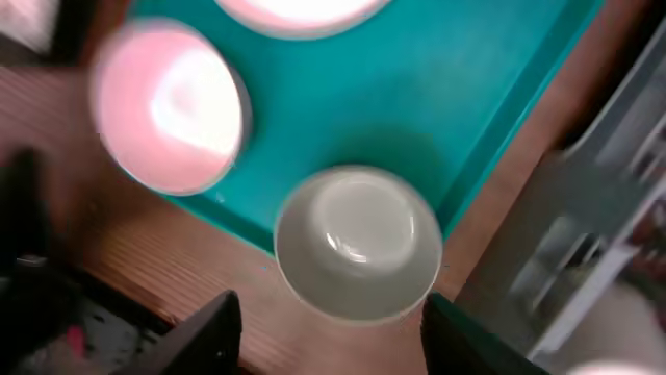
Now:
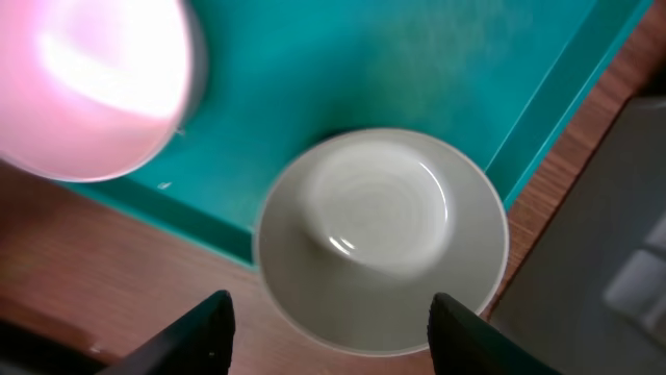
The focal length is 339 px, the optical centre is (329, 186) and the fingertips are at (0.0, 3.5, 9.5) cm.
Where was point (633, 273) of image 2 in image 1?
[525, 274]
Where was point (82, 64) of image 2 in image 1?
[178, 119]
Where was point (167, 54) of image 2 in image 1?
[228, 115]
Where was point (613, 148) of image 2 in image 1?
[535, 189]
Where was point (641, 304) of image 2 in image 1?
[531, 293]
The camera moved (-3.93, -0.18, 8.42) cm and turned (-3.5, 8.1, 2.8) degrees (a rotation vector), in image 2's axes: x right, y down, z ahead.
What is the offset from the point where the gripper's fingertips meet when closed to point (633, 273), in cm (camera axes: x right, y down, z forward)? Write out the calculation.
Match in image 1: (525, 274)
Lens distortion: small
With the camera's turn undone = (525, 274) rotated by (3.5, -8.1, -2.8) degrees = (467, 239)
Parallax in x = 467 - 633 = -166 px
Pixels from centre = 467 - 329 = 138 px
Depth = (focal length × move right - pixels from centre × move ahead) / parallax = (339 × (-3.93) - 138 × 8.42) / (-166) = (-1332.27 - 1161.96) / (-166) = -2494.23 / (-166) = 15.0 cm
Right of the camera ≈ 13.6 cm
Down from the camera ≈ 3.9 cm
From the fingertips = (right, down, depth) - fingertips = (13.6, 3.9, 15.0) - (0.0, 3.5, 9.5) = (13.6, 0.4, 5.5) cm
Would the fingertips close on that exact spot? no
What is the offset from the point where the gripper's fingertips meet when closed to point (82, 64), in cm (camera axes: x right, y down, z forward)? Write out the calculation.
Match in image 1: (178, 119)
Lens distortion: small
With the camera's turn undone = (178, 119) rotated by (3.5, -8.1, -2.8) degrees = (109, 100)
Parallax in y = 100 - 64 = 36 px
Pixels from centre = 100 - 186 = -86 px
Depth = (focal length × move down - pixels from centre × move ahead) / parallax = (339 × (-0.18) - (-86) × 8.42) / 36 = (-61.02 - (-724.12)) / 36 = 663.1 / 36 = 18.4 cm
Right of the camera ≈ -13.6 cm
Down from the camera ≈ -6.7 cm
From the fingertips = (right, down, depth) - fingertips = (-13.6, -6.7, 18.4) - (0.0, 3.5, 9.5) = (-13.6, -10.2, 8.9) cm
Would the fingertips close on that exact spot? no
